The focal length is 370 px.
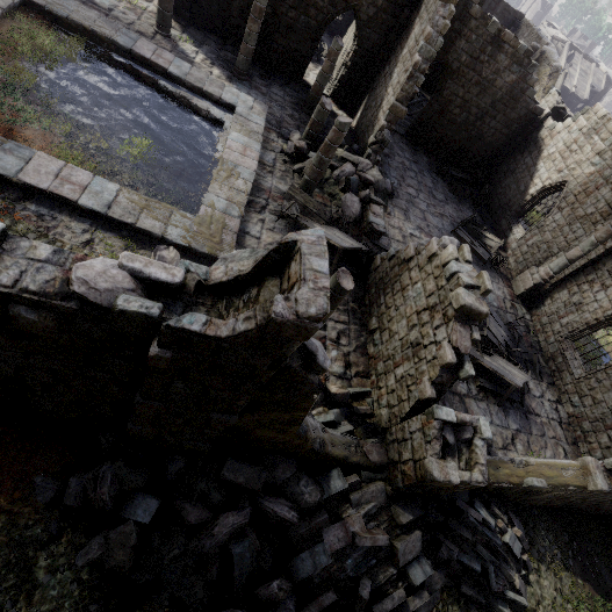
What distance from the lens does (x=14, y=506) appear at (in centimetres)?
593

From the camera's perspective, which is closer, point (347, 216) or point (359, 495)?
point (359, 495)

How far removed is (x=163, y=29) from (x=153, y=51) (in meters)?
2.41

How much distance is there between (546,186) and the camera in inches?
750

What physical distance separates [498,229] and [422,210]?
240 inches

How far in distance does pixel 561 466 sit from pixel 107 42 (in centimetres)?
2040

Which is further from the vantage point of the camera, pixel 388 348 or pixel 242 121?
pixel 242 121

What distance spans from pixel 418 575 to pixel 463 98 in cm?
2230

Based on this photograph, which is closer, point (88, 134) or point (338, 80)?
point (88, 134)

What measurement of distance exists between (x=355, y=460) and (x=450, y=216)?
1557 cm

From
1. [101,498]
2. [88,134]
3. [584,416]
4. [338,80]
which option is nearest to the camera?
[101,498]

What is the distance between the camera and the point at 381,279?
12100 millimetres

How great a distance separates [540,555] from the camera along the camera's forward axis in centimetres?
1020

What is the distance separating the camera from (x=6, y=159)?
936cm

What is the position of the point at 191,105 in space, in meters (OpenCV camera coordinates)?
(-4.51, -7.92, 15.18)

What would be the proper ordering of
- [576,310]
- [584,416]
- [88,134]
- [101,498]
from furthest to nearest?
[576,310] > [584,416] > [88,134] > [101,498]

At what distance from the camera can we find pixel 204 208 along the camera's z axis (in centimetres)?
1152

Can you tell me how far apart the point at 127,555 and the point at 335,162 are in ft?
47.6

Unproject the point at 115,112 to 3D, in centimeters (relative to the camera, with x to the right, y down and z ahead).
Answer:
(-638, -650, 1302)

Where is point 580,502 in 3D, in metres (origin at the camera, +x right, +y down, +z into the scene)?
(8.20, 5.87, 10.58)

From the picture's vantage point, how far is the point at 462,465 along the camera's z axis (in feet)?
25.1

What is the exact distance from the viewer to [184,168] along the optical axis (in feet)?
42.2

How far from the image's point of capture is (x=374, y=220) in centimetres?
1461
